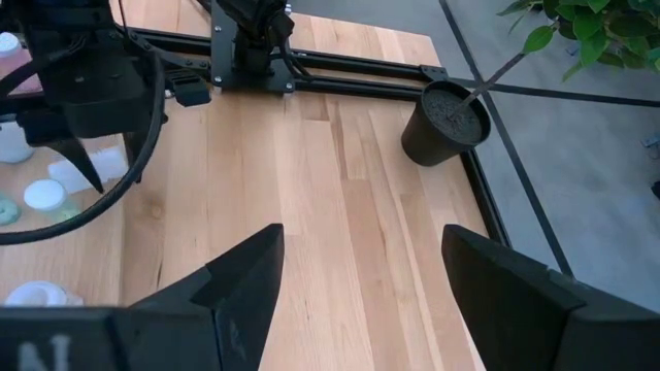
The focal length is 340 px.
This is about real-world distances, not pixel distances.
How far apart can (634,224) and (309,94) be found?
2517 millimetres

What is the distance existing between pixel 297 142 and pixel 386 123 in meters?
0.176

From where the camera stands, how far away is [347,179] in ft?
1.676

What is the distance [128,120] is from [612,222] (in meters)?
2.608

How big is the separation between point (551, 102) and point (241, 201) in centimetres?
273.3

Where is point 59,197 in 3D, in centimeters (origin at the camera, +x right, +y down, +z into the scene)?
(-23.5, 1.1, 27.9)

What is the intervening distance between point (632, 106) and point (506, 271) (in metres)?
3.816

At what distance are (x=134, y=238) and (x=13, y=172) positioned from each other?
13.0cm

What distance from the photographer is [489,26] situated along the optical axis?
8.904 ft

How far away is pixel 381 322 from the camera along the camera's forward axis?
426mm

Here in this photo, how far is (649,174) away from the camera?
2401 mm

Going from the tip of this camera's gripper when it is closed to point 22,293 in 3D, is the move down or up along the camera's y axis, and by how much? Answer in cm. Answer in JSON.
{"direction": "down", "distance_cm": 6.2}

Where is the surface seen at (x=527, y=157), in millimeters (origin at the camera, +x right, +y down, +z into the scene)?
(1222, -174, 2062)

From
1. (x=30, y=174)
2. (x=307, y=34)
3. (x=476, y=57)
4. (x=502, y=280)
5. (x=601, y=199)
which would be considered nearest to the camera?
(x=502, y=280)

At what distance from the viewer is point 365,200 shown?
1.654 feet

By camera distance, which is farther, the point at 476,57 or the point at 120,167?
the point at 476,57

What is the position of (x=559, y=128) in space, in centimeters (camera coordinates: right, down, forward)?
(160.4, -40.2, 231.6)

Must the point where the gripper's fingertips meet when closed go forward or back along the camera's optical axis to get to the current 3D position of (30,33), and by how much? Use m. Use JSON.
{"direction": "forward", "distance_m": 0.104}

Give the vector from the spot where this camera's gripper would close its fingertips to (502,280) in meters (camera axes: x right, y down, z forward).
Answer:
(0.027, 0.003, -0.036)

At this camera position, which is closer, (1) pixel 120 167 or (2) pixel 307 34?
(1) pixel 120 167

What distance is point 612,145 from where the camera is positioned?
2423 millimetres

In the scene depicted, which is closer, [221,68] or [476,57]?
[221,68]

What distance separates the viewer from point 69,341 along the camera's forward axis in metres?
0.033

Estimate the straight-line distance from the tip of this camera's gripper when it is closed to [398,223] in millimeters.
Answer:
407

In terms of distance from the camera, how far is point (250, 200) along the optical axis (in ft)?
1.461

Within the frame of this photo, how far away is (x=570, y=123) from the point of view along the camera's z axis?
2396 mm

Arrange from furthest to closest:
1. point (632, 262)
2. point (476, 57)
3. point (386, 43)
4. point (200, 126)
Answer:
1. point (476, 57)
2. point (632, 262)
3. point (386, 43)
4. point (200, 126)
